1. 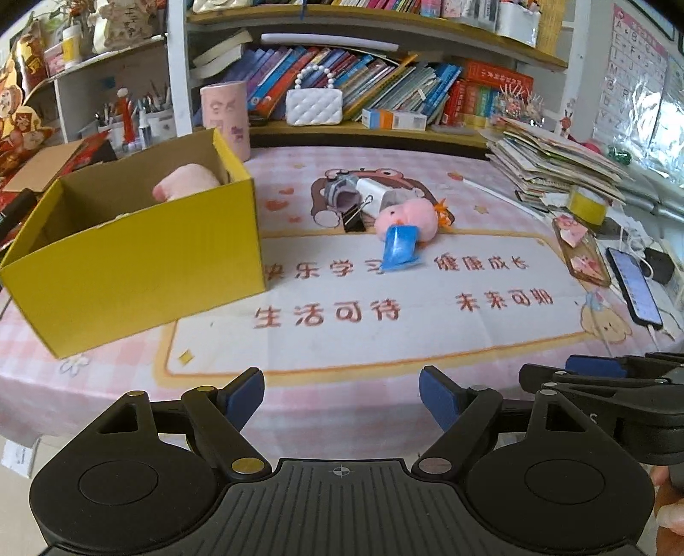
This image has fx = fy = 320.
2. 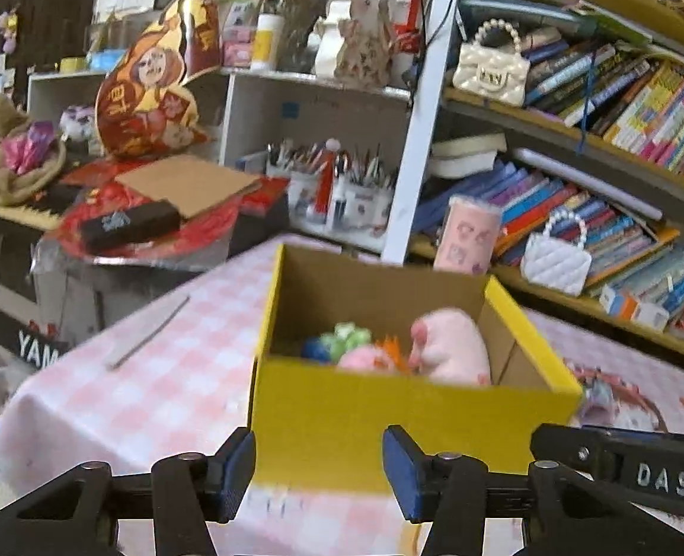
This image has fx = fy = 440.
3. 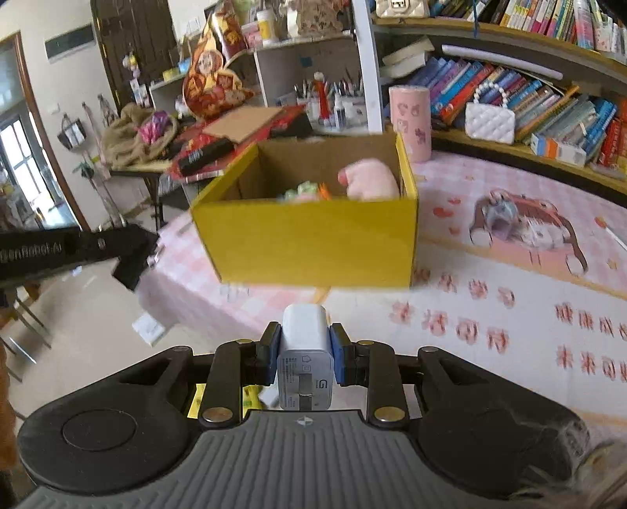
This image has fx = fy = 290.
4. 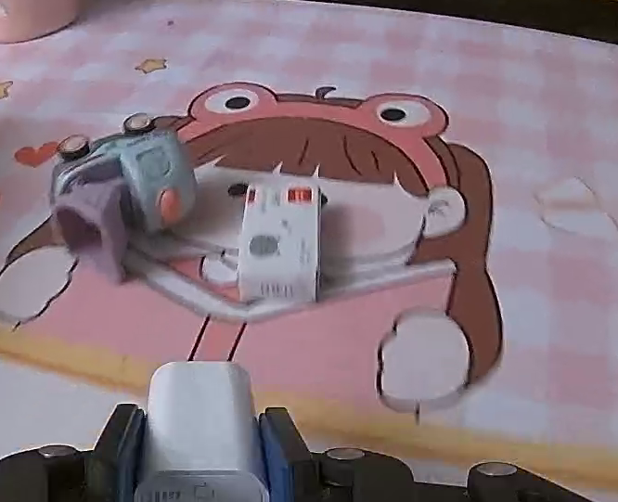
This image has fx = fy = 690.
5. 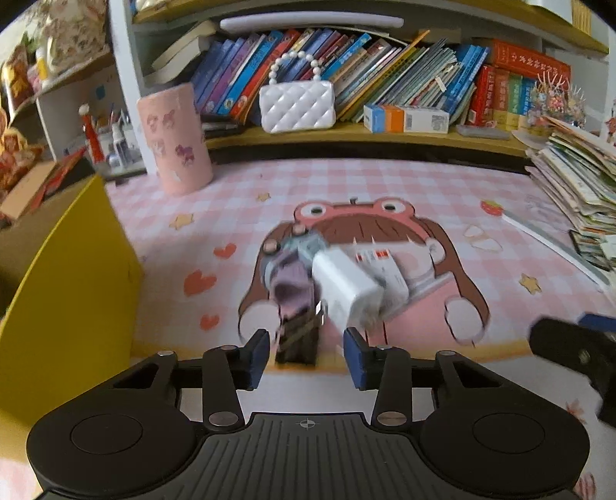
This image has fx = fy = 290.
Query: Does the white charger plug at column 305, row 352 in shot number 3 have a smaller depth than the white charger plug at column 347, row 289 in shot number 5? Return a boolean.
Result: true
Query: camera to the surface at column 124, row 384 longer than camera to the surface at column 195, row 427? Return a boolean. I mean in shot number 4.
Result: true
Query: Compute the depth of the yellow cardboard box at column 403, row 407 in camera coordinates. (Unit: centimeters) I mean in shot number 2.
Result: around 27.8 cm
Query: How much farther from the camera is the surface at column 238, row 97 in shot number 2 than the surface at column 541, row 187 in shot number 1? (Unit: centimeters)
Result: 36.2 cm
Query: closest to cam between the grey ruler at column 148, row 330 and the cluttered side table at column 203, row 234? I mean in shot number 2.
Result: the grey ruler
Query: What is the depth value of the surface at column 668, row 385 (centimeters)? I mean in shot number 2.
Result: around 59.6 cm
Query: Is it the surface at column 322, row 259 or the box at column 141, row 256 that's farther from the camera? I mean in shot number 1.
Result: the surface at column 322, row 259
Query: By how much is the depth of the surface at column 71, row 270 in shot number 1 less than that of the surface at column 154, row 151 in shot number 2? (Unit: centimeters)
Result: 73.1 cm
